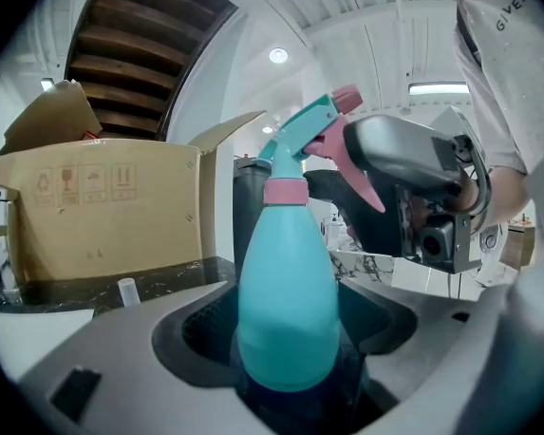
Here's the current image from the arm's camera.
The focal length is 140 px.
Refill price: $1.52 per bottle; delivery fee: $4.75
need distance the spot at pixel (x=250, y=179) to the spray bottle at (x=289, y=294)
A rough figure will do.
899 millimeters.
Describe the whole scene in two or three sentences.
A teal spray bottle with a pink collar and trigger stands upright in the middle of the view, between the pale parts of a gripper or robot. An open cardboard box sits on a dark countertop to the left, with the underside of a wooden staircase above it. On the right is a grey and black mechanical device near a person's arm, in a bright room with a white ceiling.
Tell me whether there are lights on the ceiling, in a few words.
Yes, there are.
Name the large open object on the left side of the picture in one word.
Box
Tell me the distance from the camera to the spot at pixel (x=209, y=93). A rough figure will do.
732 millimeters.
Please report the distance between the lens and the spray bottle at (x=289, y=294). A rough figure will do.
63 millimeters.
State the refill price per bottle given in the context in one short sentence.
The refill price is $1.52 per bottle.
